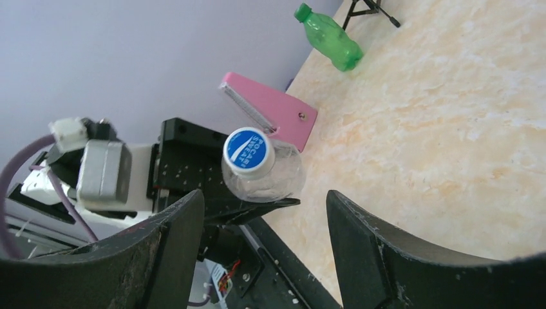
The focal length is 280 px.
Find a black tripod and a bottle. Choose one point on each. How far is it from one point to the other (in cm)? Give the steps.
Black tripod: at (351, 13), depth ~ 62.2 cm
Bottle: at (328, 38), depth ~ 53.0 cm
Gap across the image ~ 12.1 cm
Depth gap = 62.2 - 53.0 = 9.2 cm
Total distance = sqrt(gap across the image**2 + depth gap**2) = sqrt(12.1**2 + 9.2**2) = 15.2 cm
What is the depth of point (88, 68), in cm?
64.9
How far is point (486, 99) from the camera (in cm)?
31.6
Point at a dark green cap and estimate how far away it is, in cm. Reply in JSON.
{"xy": [302, 13], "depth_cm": 51.4}
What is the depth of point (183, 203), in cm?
11.7
